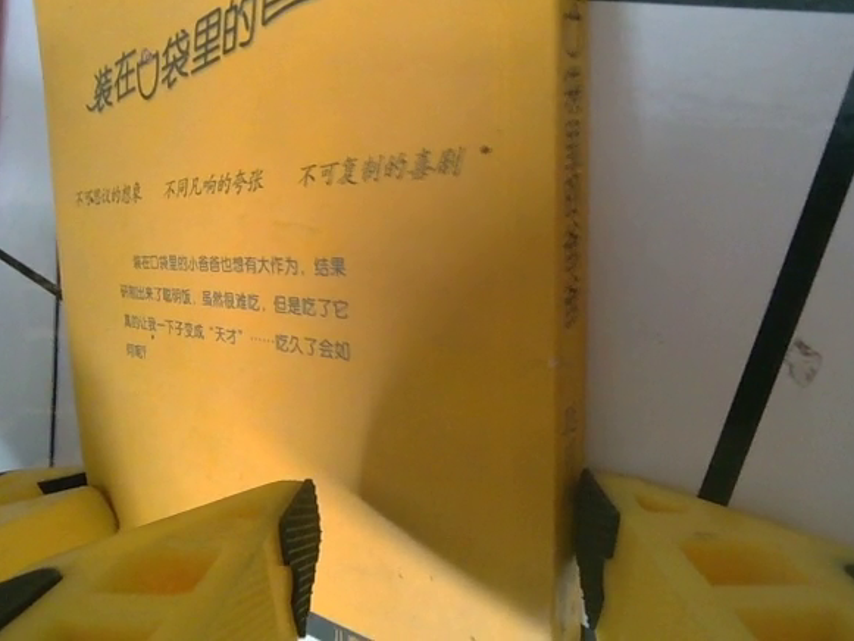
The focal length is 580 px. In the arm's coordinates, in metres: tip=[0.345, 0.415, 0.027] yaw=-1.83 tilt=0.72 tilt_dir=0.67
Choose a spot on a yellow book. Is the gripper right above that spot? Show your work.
Yellow book: at (319, 137)
Where the gripper would land: (447, 507)
Offset right in the image ~ -0.021 m
Offset up in the image ~ 0.062 m
Image right, in the arm's axes = (cos(yaw), sin(yaw)) = (cos(-1.83), sin(-1.83)) = (-0.256, -0.967)
Image up, in the arm's axes = (-sin(yaw), cos(yaw)) = (0.967, -0.256)
Move = offset right * image right + offset up * image up = -0.021 * (-0.256, -0.967) + 0.062 * (0.967, -0.256) = (0.065, 0.004) m
Goal = tip + move = (0.345, 0.415) + (0.065, 0.004) = (0.410, 0.419) m
Length of the move = sqrt(0.065**2 + 0.004**2) = 0.065 m
Lined up (within 0.02 m)? 0.065 >= 0.02, so no
